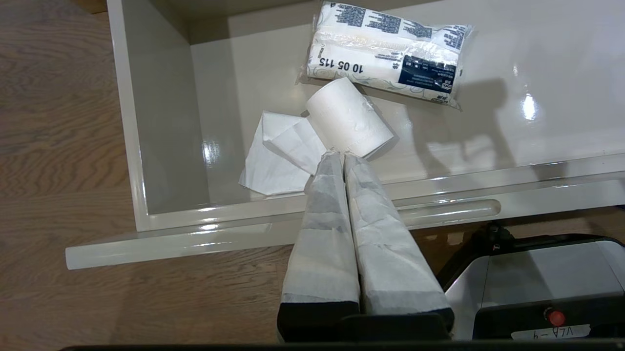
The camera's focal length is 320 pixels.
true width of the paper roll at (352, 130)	10.1 centimetres.
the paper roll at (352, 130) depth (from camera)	39.1 centimetres.
